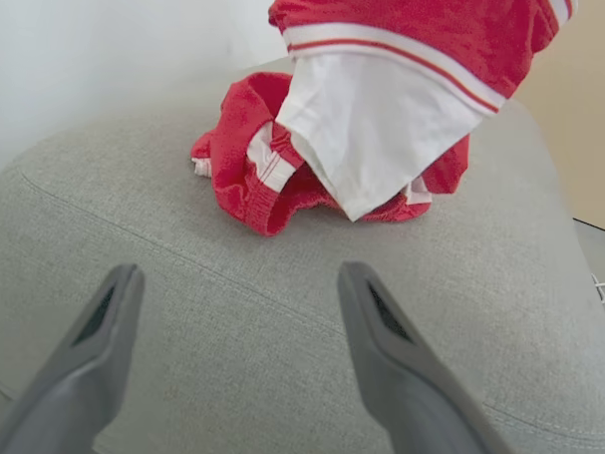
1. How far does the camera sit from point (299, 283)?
The camera is 13.8 in from point (299, 283).
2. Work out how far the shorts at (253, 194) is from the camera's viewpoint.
Somewhere near 13.4 in.
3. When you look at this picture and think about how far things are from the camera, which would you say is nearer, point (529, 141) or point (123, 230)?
That's point (123, 230).
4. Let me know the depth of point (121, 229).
I'd estimate 14.1 in.
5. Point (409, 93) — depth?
It's roughly 12.5 in from the lens.
